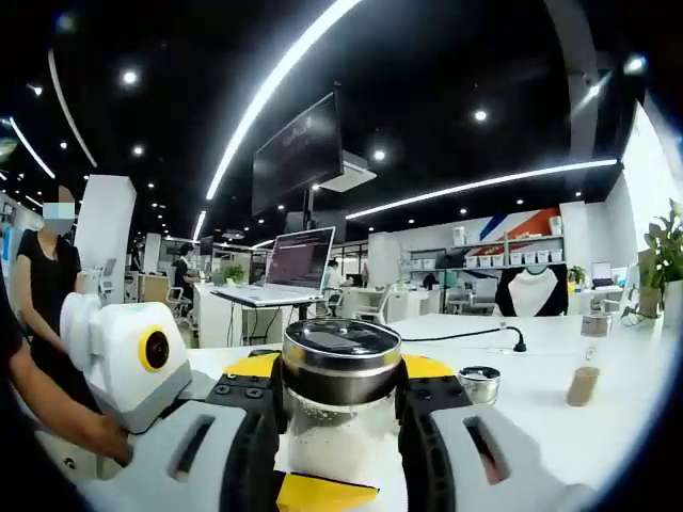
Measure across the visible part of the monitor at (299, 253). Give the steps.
Actual size: about 21.5 cm
Edges: (293, 285), (305, 231)
Size in the image = sqrt((305 - 293)^2 + (285 - 231)^2) = 55 px
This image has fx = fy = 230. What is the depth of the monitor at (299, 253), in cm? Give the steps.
Depth = focal length * actual size / size in the image = 230 * 21.5 / 55 = 89.9 cm
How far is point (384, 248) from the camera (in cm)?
572.1
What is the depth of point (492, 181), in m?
2.940
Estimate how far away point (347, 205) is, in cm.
524.1
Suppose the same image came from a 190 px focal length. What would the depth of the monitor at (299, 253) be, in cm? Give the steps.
Depth = focal length * actual size / size in the image = 190 * 21.5 / 55 = 74.3 cm
